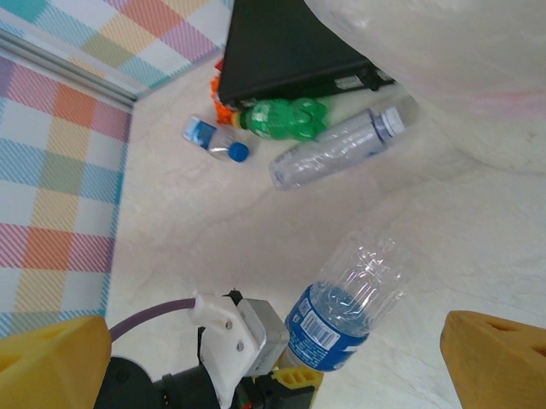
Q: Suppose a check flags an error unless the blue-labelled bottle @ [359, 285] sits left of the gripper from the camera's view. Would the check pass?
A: No
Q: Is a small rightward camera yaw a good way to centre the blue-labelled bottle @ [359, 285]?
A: Yes
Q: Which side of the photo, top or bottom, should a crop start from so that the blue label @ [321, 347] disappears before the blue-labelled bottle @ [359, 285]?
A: Bottom
